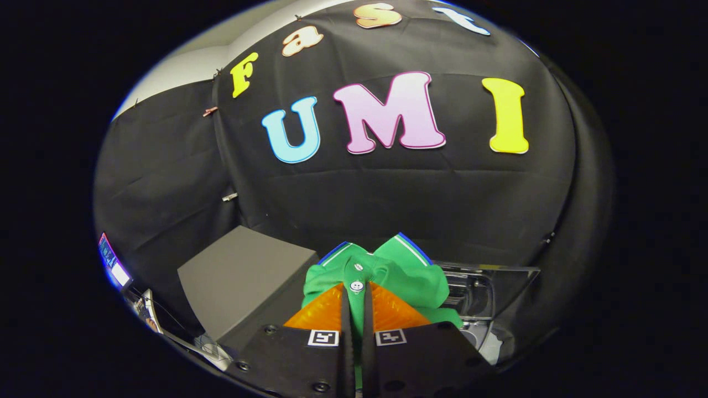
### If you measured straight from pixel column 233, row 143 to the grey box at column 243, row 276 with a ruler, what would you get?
103.6 centimetres

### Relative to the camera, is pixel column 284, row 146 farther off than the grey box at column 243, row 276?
yes

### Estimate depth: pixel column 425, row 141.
55.1 centimetres

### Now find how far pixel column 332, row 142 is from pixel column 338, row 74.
33.8 centimetres

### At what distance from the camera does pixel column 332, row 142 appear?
68.5 centimetres

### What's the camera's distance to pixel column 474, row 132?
46.6 centimetres

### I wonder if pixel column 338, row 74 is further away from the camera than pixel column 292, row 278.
yes

